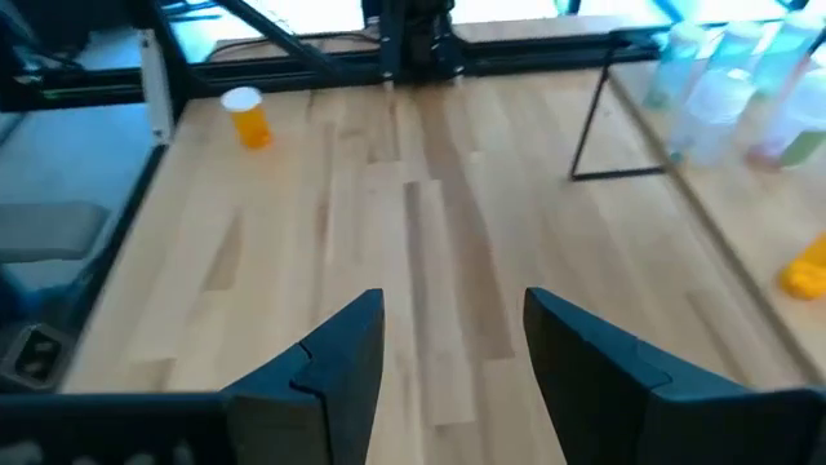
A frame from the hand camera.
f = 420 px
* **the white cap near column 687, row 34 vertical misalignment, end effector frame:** up by 0.09 metres
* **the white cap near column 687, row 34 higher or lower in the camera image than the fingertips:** higher
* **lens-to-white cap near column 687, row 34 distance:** 0.34 metres
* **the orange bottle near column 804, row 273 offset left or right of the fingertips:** right by 0.20 metres
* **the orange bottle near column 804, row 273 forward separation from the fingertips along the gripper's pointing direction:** 0.11 metres
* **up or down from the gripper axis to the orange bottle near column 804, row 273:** down
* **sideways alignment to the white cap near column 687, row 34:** right by 0.21 metres
